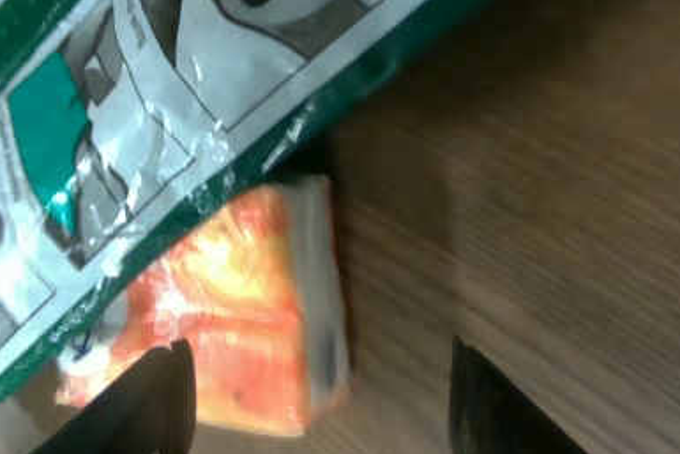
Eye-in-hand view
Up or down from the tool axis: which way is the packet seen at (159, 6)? Up.
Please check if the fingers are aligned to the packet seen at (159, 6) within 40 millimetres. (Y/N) N
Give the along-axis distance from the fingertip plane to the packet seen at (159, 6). Approximately 4.5 centimetres.
